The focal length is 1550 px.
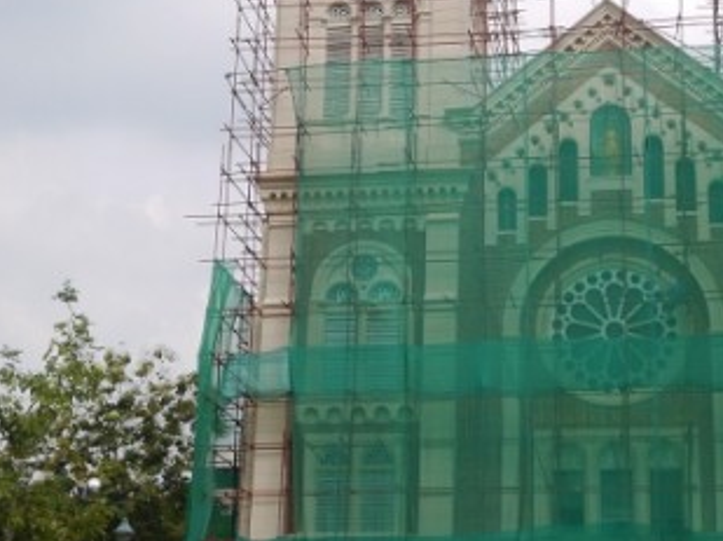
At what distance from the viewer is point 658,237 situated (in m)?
32.5

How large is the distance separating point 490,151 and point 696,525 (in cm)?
947

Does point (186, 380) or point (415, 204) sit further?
point (186, 380)

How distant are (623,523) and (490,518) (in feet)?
8.66

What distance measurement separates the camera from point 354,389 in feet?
102

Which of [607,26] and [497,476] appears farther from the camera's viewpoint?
[607,26]

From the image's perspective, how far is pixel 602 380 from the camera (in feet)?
101

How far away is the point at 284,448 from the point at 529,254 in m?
6.71

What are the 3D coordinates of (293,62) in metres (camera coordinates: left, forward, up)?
(1.69, 38.94, 5.22)

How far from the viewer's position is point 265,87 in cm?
3787

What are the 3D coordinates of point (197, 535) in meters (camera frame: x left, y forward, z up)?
(3.16, 30.54, -5.13)

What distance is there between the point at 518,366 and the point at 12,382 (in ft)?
31.5

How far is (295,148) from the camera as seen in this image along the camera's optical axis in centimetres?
3537

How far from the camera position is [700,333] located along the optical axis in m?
31.1

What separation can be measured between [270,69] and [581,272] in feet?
32.5

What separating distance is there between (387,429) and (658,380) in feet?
18.3

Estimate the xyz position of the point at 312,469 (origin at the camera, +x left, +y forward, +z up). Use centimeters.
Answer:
(98, 3138, -400)

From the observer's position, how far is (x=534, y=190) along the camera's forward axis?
33.6m

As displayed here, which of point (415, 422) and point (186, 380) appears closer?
point (415, 422)

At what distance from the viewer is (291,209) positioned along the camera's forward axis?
36315mm

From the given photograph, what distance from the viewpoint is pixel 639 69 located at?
3412cm
